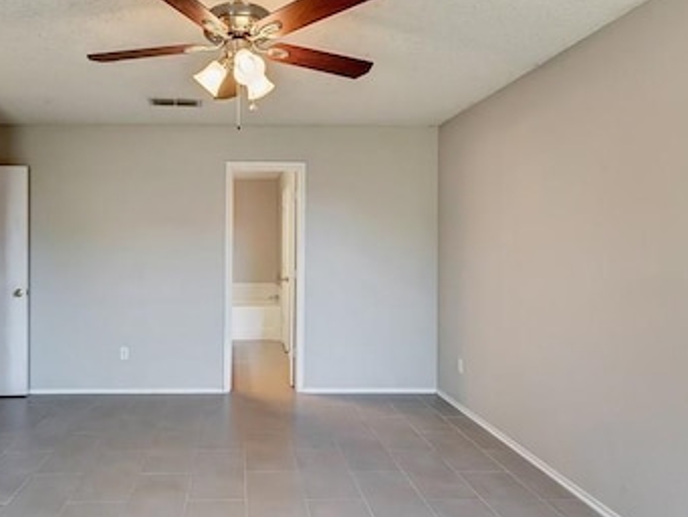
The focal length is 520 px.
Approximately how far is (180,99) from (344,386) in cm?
278

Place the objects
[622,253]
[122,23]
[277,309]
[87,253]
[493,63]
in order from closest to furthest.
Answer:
[122,23]
[622,253]
[493,63]
[87,253]
[277,309]

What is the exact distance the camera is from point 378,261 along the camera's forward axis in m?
4.75

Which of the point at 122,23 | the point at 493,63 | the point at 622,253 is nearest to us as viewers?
the point at 122,23

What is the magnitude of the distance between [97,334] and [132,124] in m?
1.84

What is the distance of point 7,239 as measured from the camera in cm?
398

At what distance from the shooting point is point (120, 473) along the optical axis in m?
2.81

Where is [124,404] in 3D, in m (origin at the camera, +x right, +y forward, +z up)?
(-1.81, 4.04, -1.20)

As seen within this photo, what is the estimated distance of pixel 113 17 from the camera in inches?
86.8

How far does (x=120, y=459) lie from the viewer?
9.83 ft

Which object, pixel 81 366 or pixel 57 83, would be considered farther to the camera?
pixel 81 366

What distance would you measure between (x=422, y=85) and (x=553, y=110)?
804mm

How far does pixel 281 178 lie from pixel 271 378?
10.7 ft

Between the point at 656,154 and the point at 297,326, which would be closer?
the point at 656,154

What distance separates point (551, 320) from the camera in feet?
10.6

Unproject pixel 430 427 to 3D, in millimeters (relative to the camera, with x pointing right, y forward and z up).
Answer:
(572, 3968, -1206)

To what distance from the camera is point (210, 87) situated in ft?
7.09

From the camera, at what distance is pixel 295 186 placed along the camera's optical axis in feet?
15.6

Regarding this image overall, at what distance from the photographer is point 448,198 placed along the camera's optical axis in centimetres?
463

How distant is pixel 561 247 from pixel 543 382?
2.62 ft

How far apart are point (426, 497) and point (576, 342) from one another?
1121 millimetres

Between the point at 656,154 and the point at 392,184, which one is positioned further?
the point at 392,184

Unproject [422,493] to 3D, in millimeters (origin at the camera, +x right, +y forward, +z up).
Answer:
(374, 2888, -1226)
